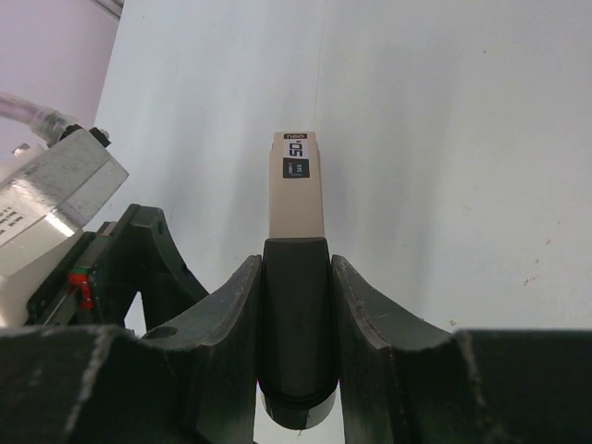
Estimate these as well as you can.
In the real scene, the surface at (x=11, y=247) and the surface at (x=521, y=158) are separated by 29.4 cm, point to point.
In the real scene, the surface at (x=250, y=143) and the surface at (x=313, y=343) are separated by 30.8 cm, point to point.
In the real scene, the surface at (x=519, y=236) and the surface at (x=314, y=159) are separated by 16.6 cm, point to point.
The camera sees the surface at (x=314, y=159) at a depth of 17.8 cm.
